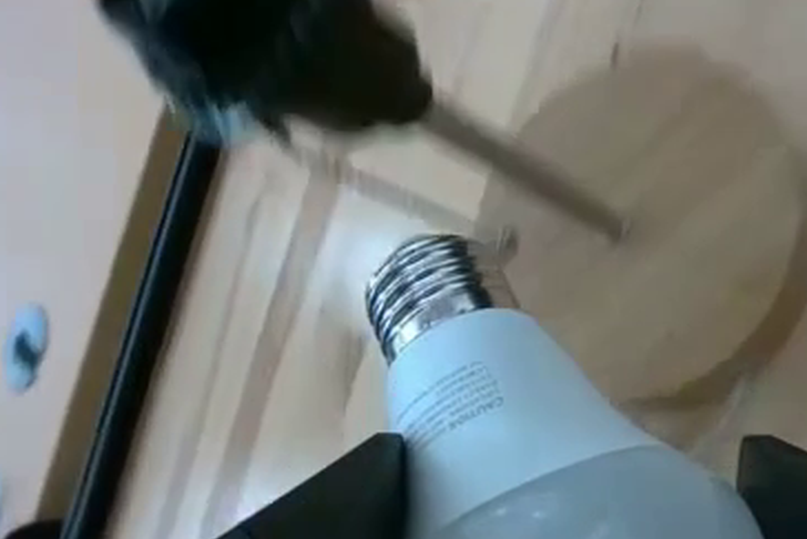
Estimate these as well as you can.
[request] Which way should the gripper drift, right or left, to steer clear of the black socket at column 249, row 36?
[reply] right
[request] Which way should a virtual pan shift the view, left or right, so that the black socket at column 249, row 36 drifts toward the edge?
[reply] right
